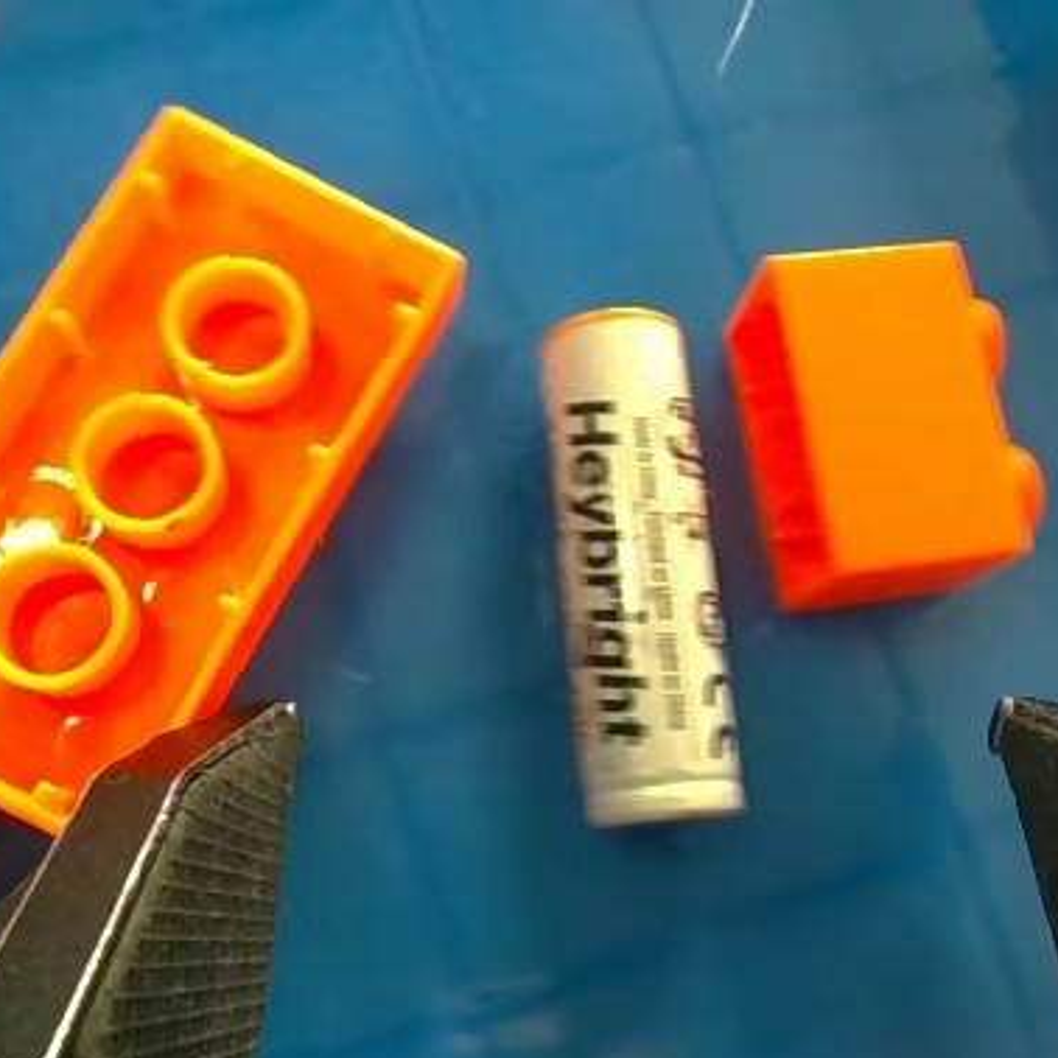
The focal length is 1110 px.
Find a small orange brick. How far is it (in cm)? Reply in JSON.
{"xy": [877, 421], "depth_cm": 10.3}
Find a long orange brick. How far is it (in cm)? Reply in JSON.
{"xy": [138, 505], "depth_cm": 10.3}
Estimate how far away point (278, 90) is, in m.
0.127
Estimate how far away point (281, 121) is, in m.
0.126
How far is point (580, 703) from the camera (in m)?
0.109
